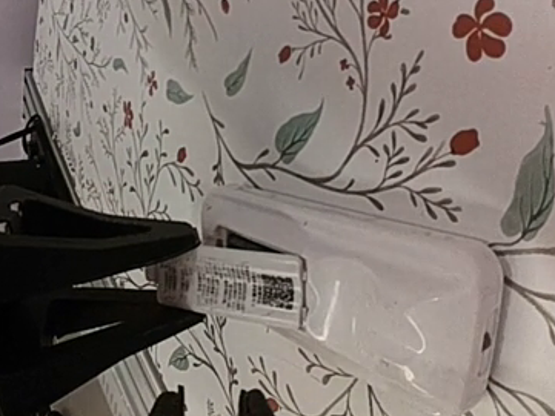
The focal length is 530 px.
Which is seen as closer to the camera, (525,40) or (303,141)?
(525,40)

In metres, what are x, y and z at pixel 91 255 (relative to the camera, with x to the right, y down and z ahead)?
(-0.056, 0.015, 0.152)

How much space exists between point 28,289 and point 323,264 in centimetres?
8.7

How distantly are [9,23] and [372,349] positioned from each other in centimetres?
65.5

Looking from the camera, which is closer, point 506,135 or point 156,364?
point 506,135

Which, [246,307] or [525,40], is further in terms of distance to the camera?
[246,307]

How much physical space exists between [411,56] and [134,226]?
0.350 feet

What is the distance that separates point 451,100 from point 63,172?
0.45 m

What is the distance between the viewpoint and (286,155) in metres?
0.20

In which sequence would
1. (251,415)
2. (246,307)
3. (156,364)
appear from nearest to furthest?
(251,415), (246,307), (156,364)

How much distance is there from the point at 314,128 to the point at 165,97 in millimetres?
126

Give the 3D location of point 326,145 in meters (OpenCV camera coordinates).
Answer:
(0.017, -0.021, 0.177)

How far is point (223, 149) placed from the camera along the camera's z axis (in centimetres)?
23.3

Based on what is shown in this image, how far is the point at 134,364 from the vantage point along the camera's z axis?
14.80 inches

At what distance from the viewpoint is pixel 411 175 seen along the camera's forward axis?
5.86 inches

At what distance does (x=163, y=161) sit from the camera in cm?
28.9

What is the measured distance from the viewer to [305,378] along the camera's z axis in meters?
0.20

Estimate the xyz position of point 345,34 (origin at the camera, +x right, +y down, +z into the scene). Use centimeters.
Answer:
(2.3, -5.5, 16.1)

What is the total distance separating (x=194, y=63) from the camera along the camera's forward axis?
0.807ft

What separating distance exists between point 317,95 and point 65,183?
0.39 meters

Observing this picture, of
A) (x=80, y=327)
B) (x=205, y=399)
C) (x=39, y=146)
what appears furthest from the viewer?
(x=39, y=146)

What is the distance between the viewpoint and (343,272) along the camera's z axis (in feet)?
0.47

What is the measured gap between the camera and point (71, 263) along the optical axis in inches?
5.87
